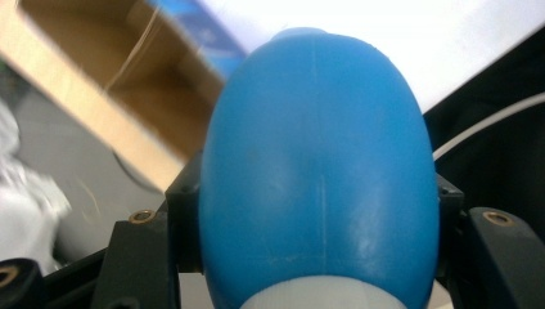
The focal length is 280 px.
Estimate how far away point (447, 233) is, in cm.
7.9
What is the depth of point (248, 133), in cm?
6.8
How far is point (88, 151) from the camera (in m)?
1.268
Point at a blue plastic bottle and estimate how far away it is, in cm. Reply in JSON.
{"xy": [319, 189], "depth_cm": 6.2}
